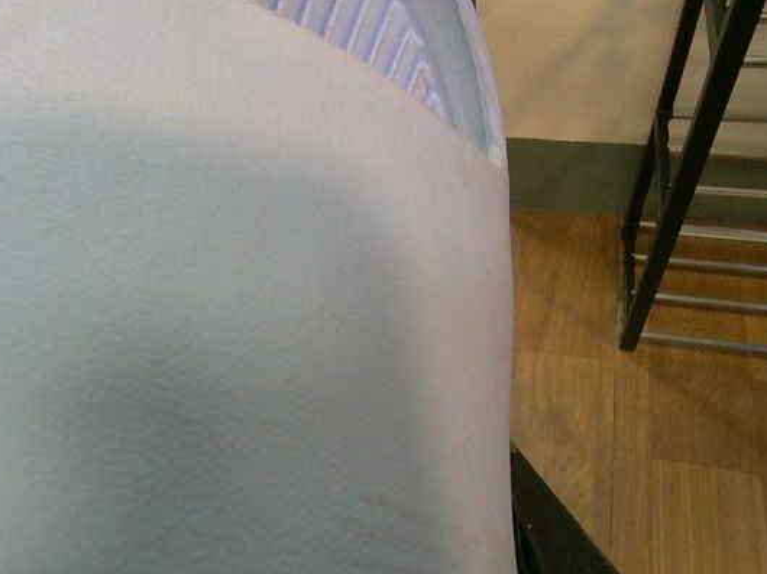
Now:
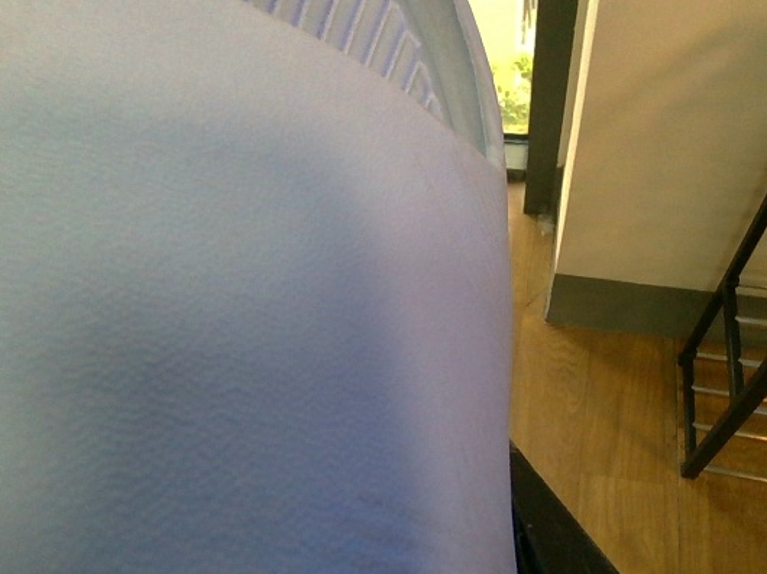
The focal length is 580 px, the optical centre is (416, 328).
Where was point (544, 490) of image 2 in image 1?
on the gripper
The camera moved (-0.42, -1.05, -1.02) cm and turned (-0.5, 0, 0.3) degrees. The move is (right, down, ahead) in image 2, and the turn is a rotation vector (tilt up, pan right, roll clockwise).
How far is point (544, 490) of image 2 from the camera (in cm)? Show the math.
Match in image 1: it moves with the camera, so can't triangulate
Depth by eye ≈ 7.9 cm
